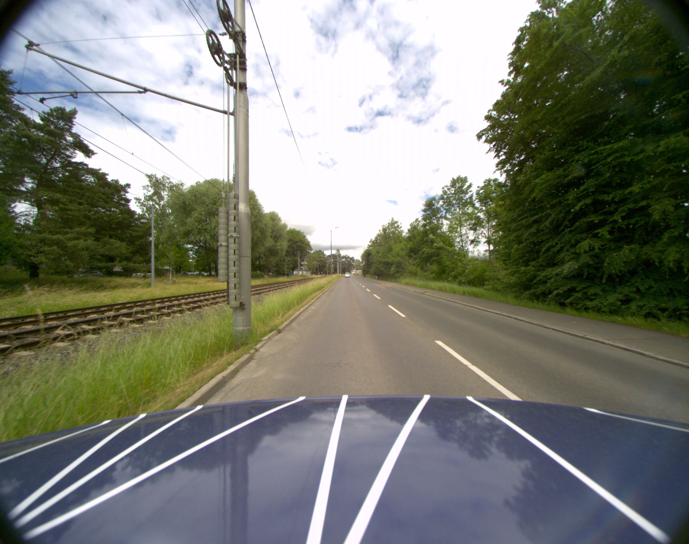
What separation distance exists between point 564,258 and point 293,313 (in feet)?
35.5

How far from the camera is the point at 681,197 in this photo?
6463mm

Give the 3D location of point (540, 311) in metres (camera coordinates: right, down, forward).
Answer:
(7.77, 1.49, 9.65)

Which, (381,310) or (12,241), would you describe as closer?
(381,310)

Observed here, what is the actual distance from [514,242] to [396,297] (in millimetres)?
7122

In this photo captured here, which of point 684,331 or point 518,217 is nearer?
point 684,331

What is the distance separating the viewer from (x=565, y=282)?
30.9ft

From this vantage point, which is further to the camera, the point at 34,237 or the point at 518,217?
the point at 34,237

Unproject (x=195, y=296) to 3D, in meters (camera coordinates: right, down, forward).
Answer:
(-11.49, 1.67, 18.53)

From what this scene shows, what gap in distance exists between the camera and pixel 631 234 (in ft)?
25.8

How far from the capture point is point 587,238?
890 cm

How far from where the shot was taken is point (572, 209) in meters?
9.39

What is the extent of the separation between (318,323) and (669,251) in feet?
38.4

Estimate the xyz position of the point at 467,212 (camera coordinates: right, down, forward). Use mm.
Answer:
(12945, -6653, 25780)

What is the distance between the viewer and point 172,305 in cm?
1336

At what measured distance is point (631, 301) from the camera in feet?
24.3

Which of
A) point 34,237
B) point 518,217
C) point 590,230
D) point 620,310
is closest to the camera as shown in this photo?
point 620,310

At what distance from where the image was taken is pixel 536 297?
1159 centimetres

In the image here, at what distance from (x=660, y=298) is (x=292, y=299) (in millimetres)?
12323

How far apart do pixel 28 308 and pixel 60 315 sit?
3.29m

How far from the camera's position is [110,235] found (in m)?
31.6

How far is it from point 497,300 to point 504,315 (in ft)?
14.1

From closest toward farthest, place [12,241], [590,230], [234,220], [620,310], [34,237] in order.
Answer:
[234,220] → [620,310] → [590,230] → [12,241] → [34,237]
